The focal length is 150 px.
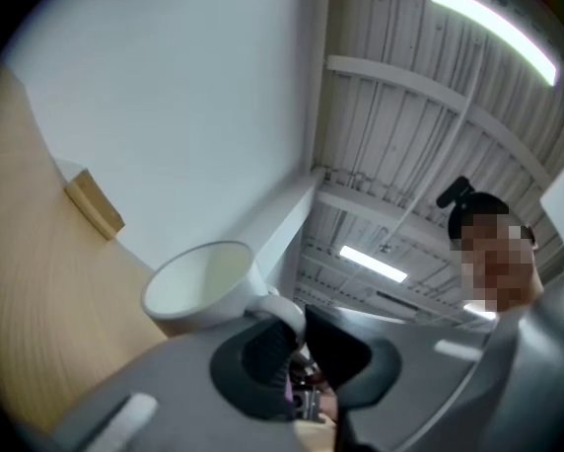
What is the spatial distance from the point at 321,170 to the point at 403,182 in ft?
3.787

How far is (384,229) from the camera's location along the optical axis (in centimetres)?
222.2

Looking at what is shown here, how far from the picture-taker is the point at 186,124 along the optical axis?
58.0 cm

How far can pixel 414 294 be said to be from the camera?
2650 millimetres

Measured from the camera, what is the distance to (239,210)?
46.36 inches

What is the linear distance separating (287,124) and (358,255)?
1.998 m

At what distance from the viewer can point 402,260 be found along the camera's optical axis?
2370 millimetres

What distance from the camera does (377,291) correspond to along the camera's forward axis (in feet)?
10.241

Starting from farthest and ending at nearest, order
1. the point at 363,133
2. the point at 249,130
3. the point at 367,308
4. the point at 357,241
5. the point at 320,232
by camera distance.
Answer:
the point at 367,308 > the point at 320,232 > the point at 357,241 > the point at 363,133 > the point at 249,130

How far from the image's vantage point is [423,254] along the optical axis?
6.589 ft

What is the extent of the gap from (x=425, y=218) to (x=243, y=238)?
8.285 ft

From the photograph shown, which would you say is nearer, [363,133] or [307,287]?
[363,133]

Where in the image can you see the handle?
(283, 310)

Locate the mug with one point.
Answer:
(205, 284)

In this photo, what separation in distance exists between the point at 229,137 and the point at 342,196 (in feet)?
5.426

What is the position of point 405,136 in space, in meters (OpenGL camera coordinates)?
(1.400, 1.061, -1.242)

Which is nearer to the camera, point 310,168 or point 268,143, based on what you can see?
point 268,143

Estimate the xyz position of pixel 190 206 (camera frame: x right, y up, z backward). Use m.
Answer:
(-0.523, 0.114, -0.784)

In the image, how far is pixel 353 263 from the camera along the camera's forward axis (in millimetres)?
3318
